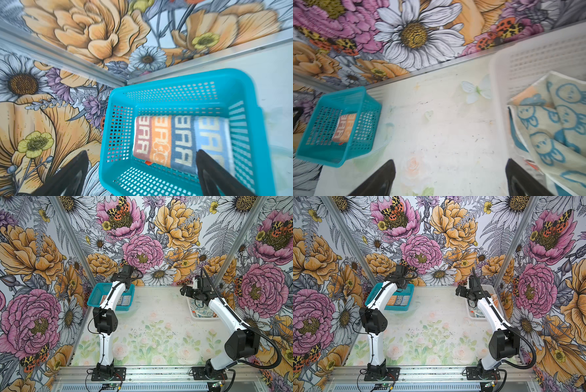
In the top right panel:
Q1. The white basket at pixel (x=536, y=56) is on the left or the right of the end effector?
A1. right

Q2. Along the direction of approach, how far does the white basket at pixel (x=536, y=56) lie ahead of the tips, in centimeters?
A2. 20.7 centimeters

